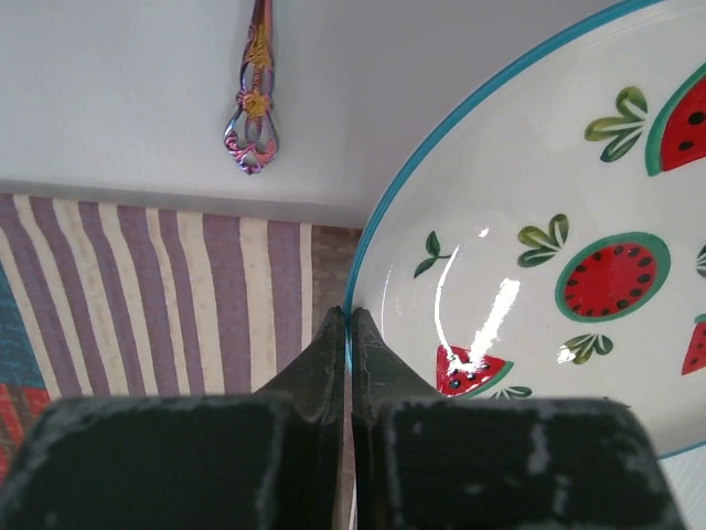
pixel (484, 390) distance from pixel (342, 93) (centimeters): 13.3
sensor-to-pixel (495, 113) distance (centimeters): 12.7
distance camera to pixel (412, 84) (centimeters): 15.0
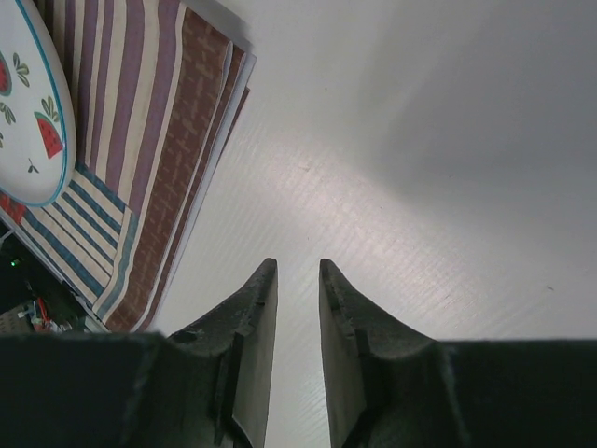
pixel (253, 88) distance from pixel (173, 281) (centimeters): 17.4
sensor-to-pixel (142, 236) distance (centimeters): 28.1
distance camera to pixel (554, 280) (centimeters): 14.5
